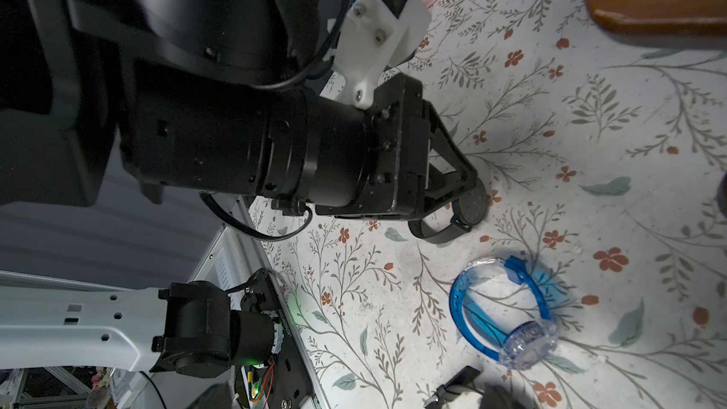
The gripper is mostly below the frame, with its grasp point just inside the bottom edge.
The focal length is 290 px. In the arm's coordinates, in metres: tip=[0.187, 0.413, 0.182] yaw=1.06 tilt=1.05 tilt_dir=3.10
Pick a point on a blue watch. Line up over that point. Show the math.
Blue watch: at (505, 306)
Spot straight below the gripper: (499, 387)
Error right in the picture ≈ 0.015 m
Error up in the picture ≈ 0.054 m
Picture right, in the arm's axes = (cos(yaw), sin(yaw)) = (cos(1.06), sin(1.06)) = (0.489, 0.872)
Picture up, in the arm's axes = (-sin(yaw), cos(yaw)) = (-0.872, 0.489)
Move = error right × picture right + error up × picture up = 0.015 × (0.489, 0.872) + 0.054 × (-0.872, 0.489) = (-0.040, 0.039) m
Goal = tip + move = (0.187, 0.413) + (-0.040, 0.039) = (0.147, 0.452) m
Distance to move = √((-0.040)² + 0.039²) = 0.056 m
Already lined up (within 0.02 m)? 0.056 ≥ 0.02, so no
